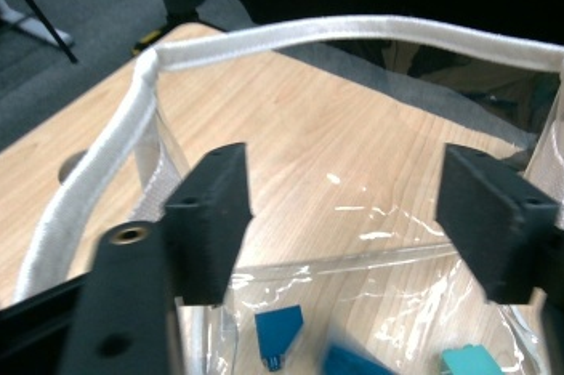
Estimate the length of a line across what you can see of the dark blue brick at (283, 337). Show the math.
Actual size ~ 2.4 cm
Opposite edges: (259, 341), (296, 336)
Size in pixels = sqrt((296 - 259)**2 + (341 - 336)**2) = 37 px
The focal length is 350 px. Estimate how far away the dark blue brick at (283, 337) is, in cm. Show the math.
Distance = focal length * actual size / size in pixels = 350 * 2.4 / 37 = 22.7 cm
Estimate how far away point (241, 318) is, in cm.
26.3
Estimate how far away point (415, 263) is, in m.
0.295
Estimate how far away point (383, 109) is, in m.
0.402
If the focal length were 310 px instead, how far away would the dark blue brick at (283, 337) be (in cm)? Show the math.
Distance = focal length * actual size / size in pixels = 310 * 2.4 / 37 = 20.1 cm
